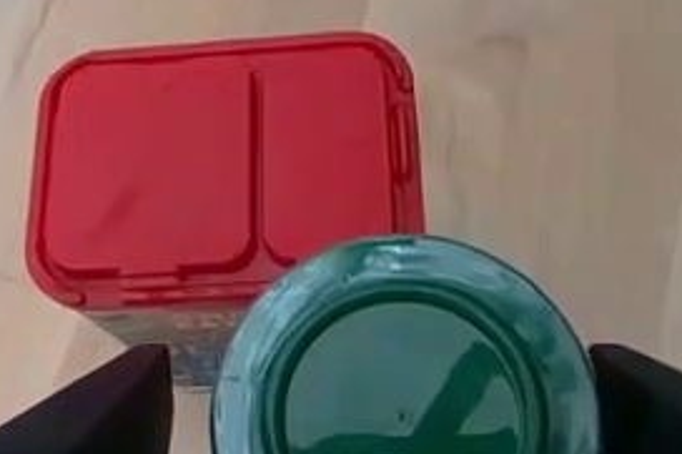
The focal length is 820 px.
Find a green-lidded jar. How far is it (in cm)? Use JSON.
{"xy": [407, 417], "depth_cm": 9.0}
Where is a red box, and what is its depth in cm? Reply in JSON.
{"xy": [224, 146], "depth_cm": 13.3}
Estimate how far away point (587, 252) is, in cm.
20.4
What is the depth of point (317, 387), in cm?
9.2
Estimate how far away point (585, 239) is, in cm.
20.6
